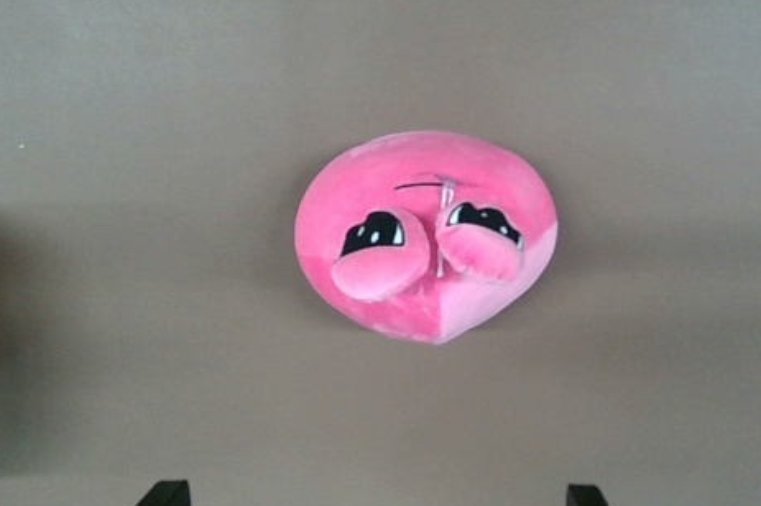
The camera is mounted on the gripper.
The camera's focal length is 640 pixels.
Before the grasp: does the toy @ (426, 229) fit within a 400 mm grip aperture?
Yes
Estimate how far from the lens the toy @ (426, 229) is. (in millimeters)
403 mm
